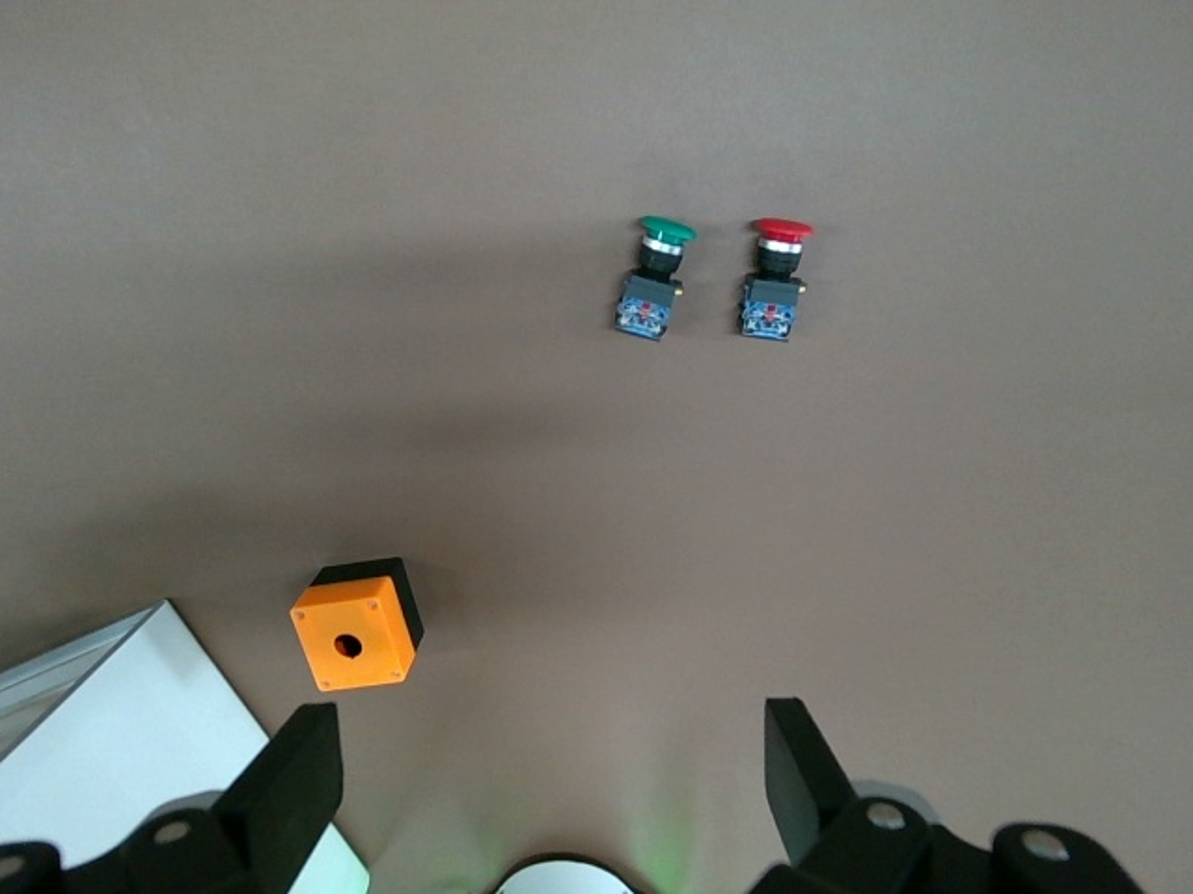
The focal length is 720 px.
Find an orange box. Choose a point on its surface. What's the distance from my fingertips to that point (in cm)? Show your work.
Where the fingertips would meet: pixel (553, 712), depth: about 16.4 cm
Orange box: pixel (358, 624), depth: about 54.9 cm
Forward = object depth - fingertip depth = 54.9 - 16.4 = 38.5 cm
Right of the fingertips: about -17.4 cm
Down from the fingertips: about 7.4 cm
Straight-line distance = sqrt(forward^2 + right^2 + down^2) = sqrt(38.5^2 + (-17.4)^2 + 7.4^2) = 42.9 cm
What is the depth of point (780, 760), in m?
0.14
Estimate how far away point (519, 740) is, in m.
0.66
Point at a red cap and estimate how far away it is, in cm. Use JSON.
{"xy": [785, 231], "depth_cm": 47.3}
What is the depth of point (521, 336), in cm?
53.2
